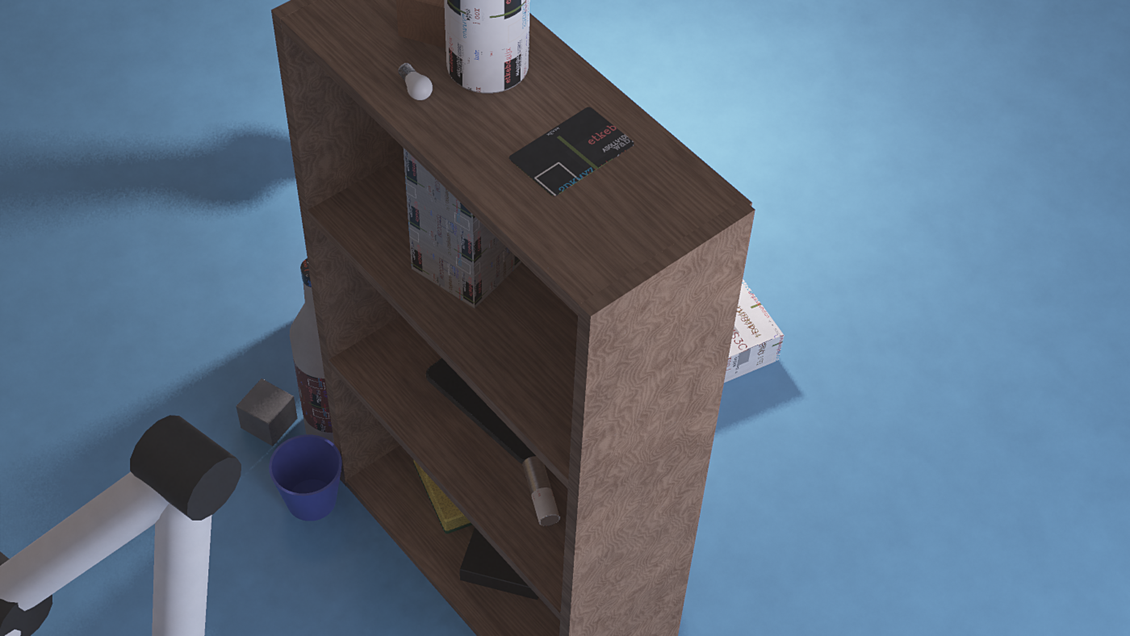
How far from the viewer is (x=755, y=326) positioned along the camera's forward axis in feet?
6.745

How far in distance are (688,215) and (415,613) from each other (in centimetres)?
77.1

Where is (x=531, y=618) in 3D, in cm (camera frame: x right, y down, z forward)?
(-3.7, 33.3, 184.9)

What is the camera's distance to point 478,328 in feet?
4.894

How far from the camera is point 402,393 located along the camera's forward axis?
5.699 feet

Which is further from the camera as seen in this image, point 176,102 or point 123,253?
point 176,102

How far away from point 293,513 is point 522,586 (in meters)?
0.287

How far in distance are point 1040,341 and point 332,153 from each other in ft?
3.343

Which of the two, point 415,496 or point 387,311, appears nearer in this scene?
point 387,311

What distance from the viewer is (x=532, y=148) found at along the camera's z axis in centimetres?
129.9

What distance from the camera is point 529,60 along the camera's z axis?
1.359 meters

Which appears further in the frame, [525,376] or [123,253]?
[123,253]

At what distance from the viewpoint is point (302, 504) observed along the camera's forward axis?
6.192 ft

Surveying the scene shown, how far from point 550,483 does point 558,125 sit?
481 millimetres

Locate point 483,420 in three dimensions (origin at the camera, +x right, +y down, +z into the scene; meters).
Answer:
(-0.084, 0.104, 1.710)

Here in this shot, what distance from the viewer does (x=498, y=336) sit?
1.486 metres

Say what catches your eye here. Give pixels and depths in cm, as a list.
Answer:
- battery [541,491]: 164.5 cm
- cup [307,475]: 195.6 cm

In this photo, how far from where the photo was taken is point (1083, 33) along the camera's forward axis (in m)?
2.474
